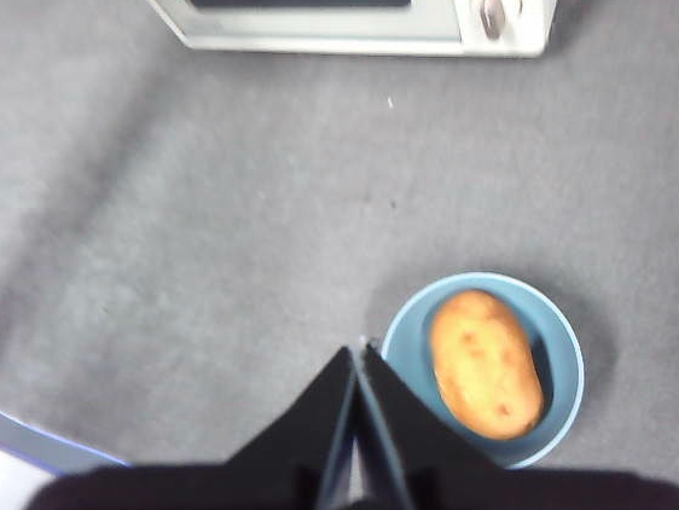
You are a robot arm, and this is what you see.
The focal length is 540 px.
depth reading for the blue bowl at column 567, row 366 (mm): 327
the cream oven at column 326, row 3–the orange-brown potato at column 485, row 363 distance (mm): 322
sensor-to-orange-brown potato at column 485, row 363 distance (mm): 324
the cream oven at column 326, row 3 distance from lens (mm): 458
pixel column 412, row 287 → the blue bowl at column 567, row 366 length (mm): 133
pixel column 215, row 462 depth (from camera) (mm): 426
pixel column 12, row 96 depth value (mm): 696
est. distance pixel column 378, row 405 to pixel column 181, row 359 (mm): 402
